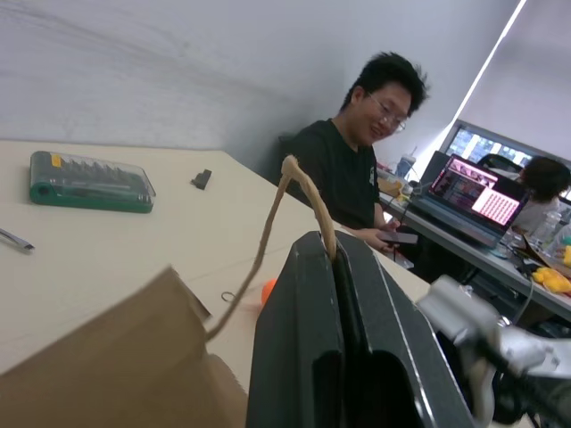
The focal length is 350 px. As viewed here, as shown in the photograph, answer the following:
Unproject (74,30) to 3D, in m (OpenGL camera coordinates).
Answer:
(-0.355, 0.317, -0.591)

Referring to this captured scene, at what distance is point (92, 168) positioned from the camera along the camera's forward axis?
0.53m

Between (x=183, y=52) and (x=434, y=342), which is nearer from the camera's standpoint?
(x=434, y=342)

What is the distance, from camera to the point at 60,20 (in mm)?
568

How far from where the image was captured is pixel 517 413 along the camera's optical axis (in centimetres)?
22.4

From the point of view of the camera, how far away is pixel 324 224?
0.08m

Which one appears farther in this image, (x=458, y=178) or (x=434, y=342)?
(x=458, y=178)

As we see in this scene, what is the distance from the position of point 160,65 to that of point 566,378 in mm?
813

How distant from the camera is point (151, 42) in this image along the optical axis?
707 millimetres

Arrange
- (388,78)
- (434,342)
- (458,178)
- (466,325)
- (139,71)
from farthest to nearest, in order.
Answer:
(458,178), (388,78), (139,71), (466,325), (434,342)

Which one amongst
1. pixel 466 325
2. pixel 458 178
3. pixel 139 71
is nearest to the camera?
pixel 466 325

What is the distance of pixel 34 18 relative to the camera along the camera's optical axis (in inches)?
21.36

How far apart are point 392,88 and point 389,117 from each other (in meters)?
0.08

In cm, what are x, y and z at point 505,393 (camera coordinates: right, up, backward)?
(14.1, -11.3, -22.0)

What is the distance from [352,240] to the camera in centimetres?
8.3

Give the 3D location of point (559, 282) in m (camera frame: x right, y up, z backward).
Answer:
(0.898, -0.214, -1.128)

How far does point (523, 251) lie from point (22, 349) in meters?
1.53

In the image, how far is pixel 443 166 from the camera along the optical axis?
142.4 centimetres

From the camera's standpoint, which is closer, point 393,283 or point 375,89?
point 393,283

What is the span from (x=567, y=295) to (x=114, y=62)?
1455 millimetres

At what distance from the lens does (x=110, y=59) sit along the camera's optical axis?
660mm

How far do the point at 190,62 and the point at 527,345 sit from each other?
0.81 meters

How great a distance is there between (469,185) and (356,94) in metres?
0.64
